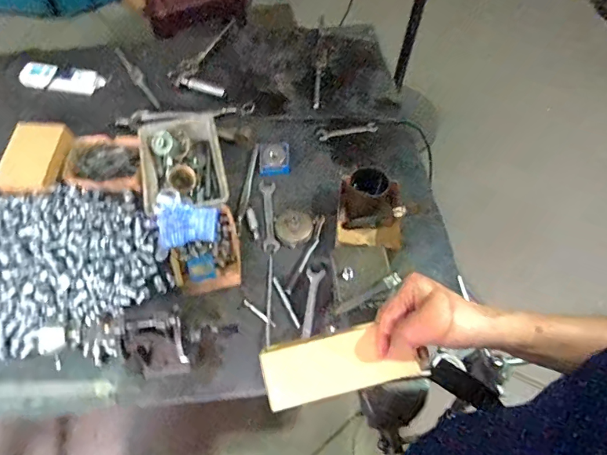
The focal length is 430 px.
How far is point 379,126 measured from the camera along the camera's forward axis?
3.436 feet

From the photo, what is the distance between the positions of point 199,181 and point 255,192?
0.125 meters

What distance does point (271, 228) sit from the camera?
901 mm

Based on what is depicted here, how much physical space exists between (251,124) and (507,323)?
767 mm

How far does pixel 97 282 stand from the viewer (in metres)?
0.805

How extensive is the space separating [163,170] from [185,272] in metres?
0.257

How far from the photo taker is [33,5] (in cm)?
214.4

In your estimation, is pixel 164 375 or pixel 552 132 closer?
pixel 164 375

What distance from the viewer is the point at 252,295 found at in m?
0.834

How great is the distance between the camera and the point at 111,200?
35.62 inches

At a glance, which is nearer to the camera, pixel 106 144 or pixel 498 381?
pixel 498 381

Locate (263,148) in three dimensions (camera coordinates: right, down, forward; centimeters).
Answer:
(-9.6, -18.4, 99.5)

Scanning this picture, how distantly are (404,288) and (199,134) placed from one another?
0.701 metres

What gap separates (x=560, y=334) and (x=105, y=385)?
69.5cm

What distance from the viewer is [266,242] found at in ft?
2.908

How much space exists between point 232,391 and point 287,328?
149mm

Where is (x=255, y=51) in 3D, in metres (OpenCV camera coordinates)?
(-0.127, -0.455, 1.097)

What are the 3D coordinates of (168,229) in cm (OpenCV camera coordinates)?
(-26.9, 0.5, 83.8)

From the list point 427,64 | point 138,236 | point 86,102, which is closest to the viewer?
point 138,236

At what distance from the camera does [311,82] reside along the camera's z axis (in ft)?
3.676

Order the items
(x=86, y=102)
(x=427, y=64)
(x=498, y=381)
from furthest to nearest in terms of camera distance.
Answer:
(x=427, y=64)
(x=86, y=102)
(x=498, y=381)

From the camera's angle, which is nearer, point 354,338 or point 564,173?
point 354,338

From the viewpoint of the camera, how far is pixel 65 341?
2.040 feet
